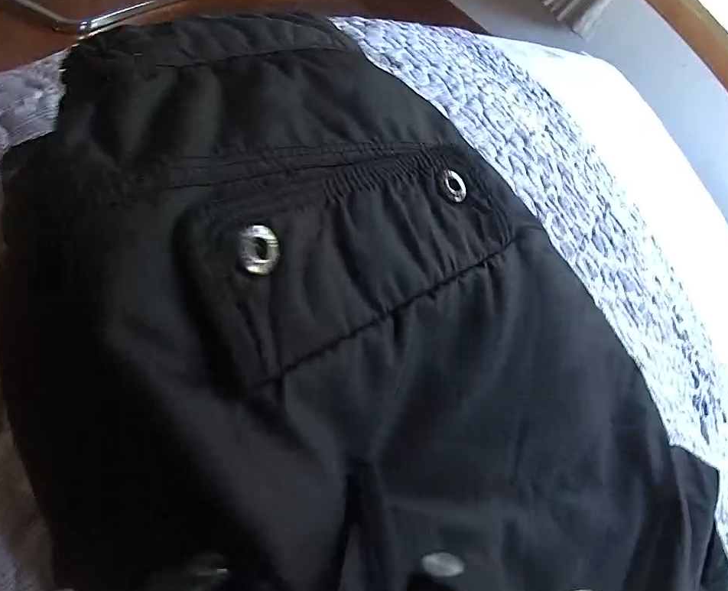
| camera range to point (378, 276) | 11.9 cm |
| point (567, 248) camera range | 33.5 cm |
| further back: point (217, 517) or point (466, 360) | point (466, 360) |
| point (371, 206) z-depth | 12.7 cm |
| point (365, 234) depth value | 12.2 cm |
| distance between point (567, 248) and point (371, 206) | 25.8 cm |
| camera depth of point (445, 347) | 12.9 cm |
